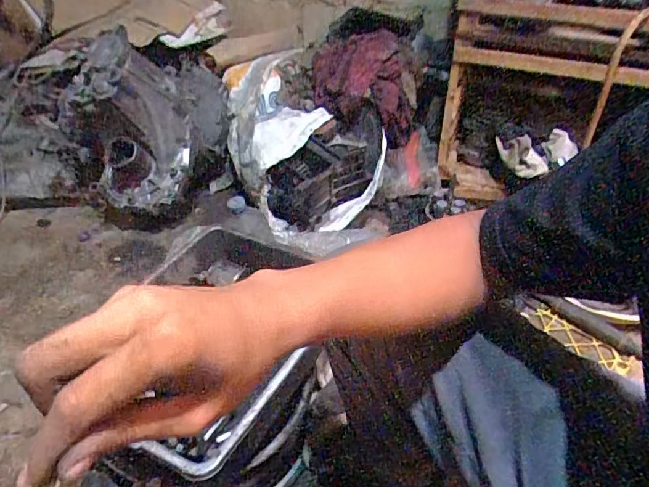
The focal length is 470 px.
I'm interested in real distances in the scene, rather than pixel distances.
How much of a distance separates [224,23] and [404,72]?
692 millimetres

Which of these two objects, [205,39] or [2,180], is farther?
[205,39]

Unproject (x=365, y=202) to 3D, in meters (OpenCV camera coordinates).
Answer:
(0.108, -0.109, 1.252)

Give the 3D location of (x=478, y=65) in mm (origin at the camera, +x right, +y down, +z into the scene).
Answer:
(383, -443, 1167)

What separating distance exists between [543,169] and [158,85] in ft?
3.173

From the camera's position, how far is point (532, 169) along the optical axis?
1171mm

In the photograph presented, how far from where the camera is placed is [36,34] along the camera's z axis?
3.951ft

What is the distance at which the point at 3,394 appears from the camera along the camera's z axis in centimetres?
88.8

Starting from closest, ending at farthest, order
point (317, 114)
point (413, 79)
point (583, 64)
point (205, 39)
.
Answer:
point (583, 64) < point (317, 114) < point (413, 79) < point (205, 39)

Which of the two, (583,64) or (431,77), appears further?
(431,77)

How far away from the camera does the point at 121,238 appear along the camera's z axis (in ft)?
4.031

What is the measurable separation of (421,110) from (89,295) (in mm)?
1033

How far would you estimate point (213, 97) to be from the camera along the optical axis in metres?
1.327

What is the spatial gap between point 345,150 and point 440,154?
0.330 meters

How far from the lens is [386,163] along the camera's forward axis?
131.1cm

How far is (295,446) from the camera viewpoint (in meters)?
0.785

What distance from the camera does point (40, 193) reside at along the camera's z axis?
1.273 m

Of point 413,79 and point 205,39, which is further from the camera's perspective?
point 205,39

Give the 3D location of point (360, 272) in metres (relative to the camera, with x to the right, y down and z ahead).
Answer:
(0.027, 0.022, 0.354)

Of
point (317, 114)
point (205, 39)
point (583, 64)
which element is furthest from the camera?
point (205, 39)

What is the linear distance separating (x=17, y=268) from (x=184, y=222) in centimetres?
42.4

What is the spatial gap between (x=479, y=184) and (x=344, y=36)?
0.572 m

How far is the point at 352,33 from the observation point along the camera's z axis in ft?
4.430
